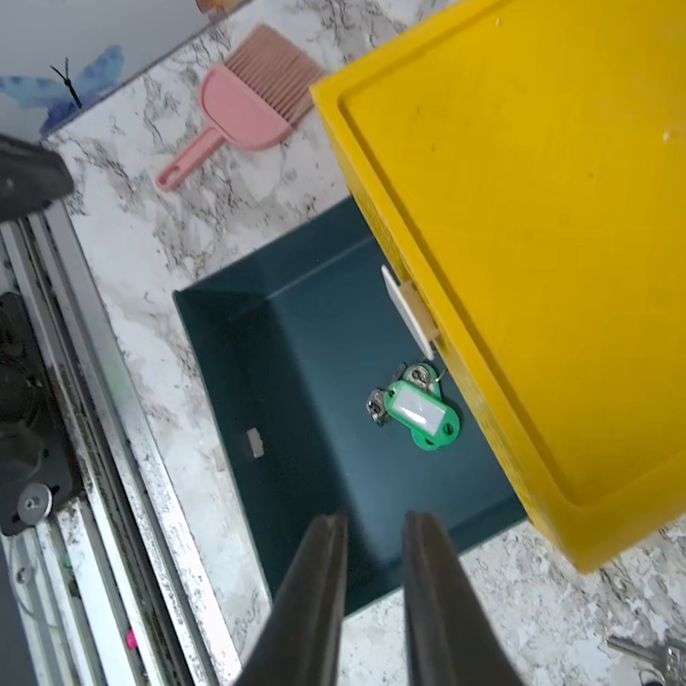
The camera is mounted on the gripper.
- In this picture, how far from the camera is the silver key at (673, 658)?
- around 0.294 m
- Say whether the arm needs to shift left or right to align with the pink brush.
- left
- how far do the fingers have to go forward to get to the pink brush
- around 0.433 m
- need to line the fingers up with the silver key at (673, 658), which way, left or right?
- right
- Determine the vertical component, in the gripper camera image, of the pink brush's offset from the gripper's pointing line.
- up by 0.035 m
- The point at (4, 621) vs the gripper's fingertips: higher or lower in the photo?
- lower
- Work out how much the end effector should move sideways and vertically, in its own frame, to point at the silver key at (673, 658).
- right by 0.197 m and down by 0.243 m
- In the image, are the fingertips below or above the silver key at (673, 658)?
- above
